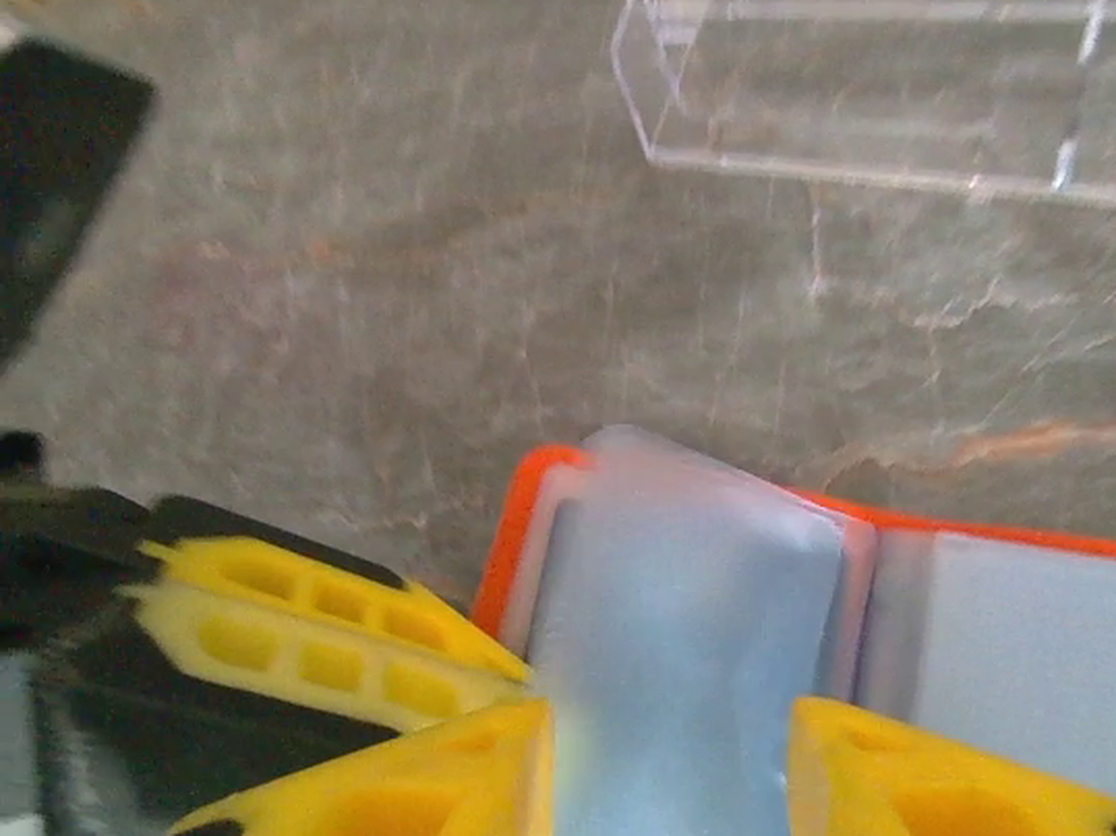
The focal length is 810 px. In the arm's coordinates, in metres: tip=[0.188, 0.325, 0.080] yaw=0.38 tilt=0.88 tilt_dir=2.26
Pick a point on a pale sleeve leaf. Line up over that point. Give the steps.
Pale sleeve leaf: at (684, 628)
Going straight down, the gripper lands at: (779, 740)
Offset right in the picture ≈ -0.015 m
Offset up in the picture ≈ 0.019 m
Picture right, in the arm's axes = (cos(yaw), sin(yaw)) = (cos(0.38), sin(0.38)) = (0.929, 0.371)
Picture up, in the arm's axes = (-sin(yaw), cos(yaw)) = (-0.371, 0.929)
Move = offset right × picture right + offset up × picture up = -0.015 × (0.929, 0.371) + 0.019 × (-0.371, 0.929) = (-0.021, 0.012) m
New position = tip + move = (0.188, 0.325) + (-0.021, 0.012) = (0.167, 0.337) m
Distance to move = √((-0.021)² + 0.012²) = 0.024 m
Lined up to begin with (within 0.02 m)? 0.024 ≥ 0.02, so no
